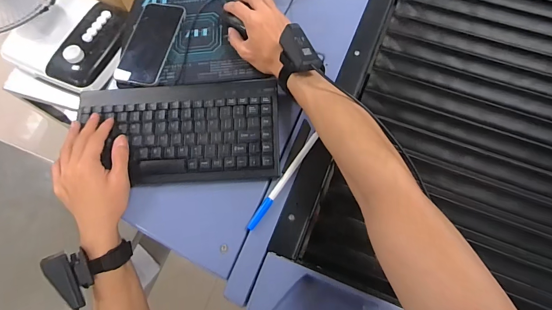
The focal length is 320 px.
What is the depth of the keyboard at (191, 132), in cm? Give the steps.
Endpoints: (77, 120), (277, 109)
Actual span ≈ 28.4 cm
Apparent span = √((277 - 77)² + (120 - 109)²) = 200 px
Depth = focal length · actual span / apparent span = 320 · 28.4 / 200 = 45.4 cm
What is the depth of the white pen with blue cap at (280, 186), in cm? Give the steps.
Endpoints: (316, 132), (248, 230)
Actual span ≈ 16.2 cm
Apparent span = √((316 - 248)² + (230 - 132)²) = 119 px
Depth = focal length · actual span / apparent span = 320 · 16.2 / 119 = 43.6 cm
